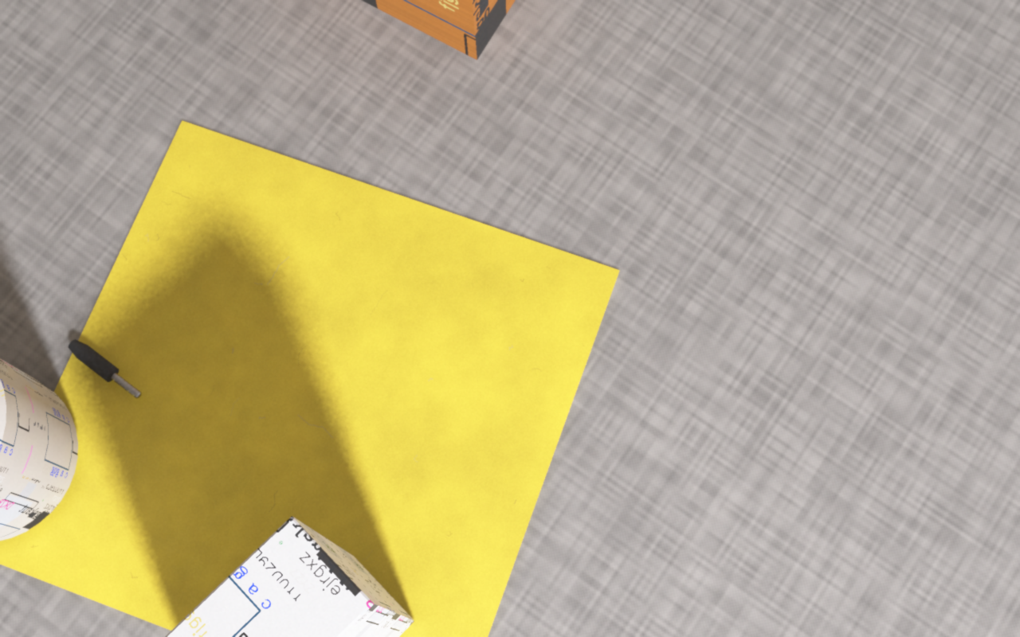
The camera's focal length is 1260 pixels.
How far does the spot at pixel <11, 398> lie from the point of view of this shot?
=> 55.0 centimetres
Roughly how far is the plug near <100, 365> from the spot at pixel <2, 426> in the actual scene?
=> 10.0 centimetres
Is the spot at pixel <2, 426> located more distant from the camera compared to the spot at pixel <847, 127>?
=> nope
